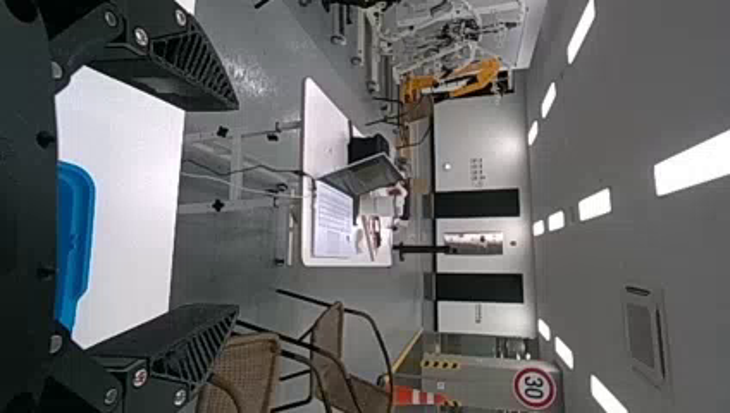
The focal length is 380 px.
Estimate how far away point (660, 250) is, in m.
3.178
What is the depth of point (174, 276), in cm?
154.7
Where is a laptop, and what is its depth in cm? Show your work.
Position in the image: (371, 174)
Edge pixels: (313, 251), (377, 153)
Apparent size = √((377 − 313)² + (251 − 153)²) = 117 px
Real size ≈ 36.4 cm
Distance = focal length × real size / apparent size = 380 × 36.4 / 117 = 118.2 cm
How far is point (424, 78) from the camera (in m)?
6.499
